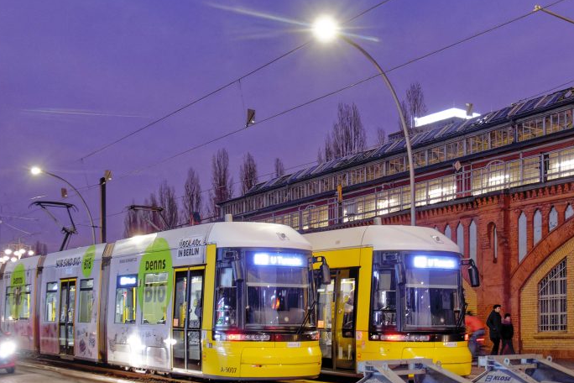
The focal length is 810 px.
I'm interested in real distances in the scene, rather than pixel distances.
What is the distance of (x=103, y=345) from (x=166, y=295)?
4631 mm

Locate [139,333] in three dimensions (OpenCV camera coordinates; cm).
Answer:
(-348, 337, 1939)

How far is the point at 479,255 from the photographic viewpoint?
28.1 meters

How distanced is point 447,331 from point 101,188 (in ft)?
72.9

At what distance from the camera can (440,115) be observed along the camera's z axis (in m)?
52.4

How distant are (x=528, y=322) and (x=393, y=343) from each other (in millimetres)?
11754

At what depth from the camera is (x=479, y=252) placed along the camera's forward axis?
28094 millimetres

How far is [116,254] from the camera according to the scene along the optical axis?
21.5m

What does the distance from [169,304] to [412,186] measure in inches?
287

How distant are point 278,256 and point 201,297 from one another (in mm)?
1759

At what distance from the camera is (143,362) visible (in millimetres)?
19113

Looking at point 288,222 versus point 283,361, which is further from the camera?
point 288,222

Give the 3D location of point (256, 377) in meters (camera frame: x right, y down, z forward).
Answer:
(-0.58, 3.57, 15.58)

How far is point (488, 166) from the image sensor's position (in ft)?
95.9

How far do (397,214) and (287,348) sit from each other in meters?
18.7

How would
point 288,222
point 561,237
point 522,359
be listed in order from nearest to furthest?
point 522,359 < point 561,237 < point 288,222

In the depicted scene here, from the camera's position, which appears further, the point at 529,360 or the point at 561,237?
the point at 561,237

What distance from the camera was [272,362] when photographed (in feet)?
51.6

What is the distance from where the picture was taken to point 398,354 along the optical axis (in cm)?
1655

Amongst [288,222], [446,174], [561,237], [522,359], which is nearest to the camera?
[522,359]

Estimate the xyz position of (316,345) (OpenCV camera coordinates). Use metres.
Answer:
(0.61, 3.16, 16.61)

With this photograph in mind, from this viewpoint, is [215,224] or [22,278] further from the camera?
[22,278]

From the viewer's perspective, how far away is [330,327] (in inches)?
724
